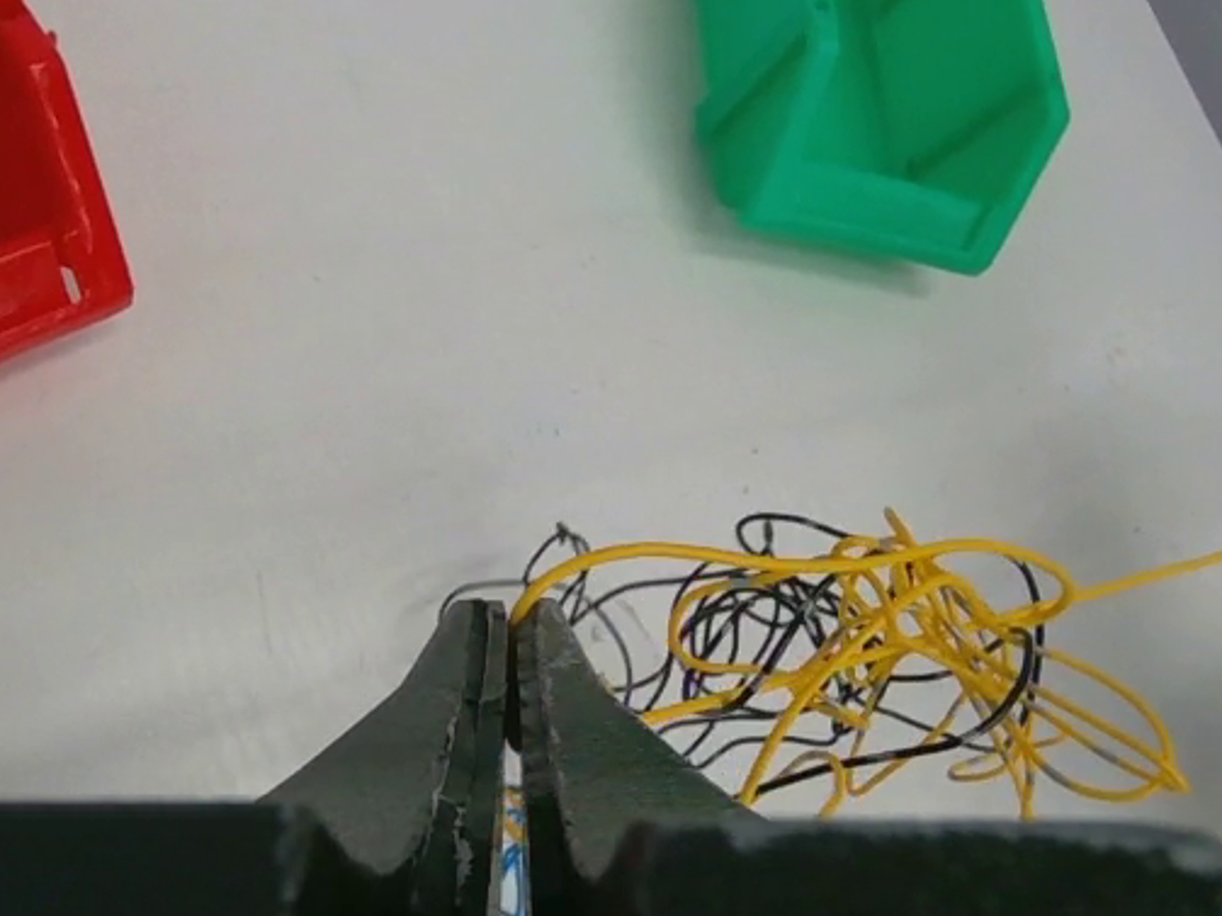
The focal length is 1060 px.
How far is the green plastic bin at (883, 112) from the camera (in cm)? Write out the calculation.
Physical size ≈ 13.7 cm
Edges: (708, 86), (1062, 86)
Size in the image = 1062 − 708 = 354 px
Distance = focal length × physical size / size in the image = 1060 × 13.7 / 354 = 41.0 cm
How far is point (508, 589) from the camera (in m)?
0.327
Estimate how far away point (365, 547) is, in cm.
31.4
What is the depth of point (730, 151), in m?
0.390
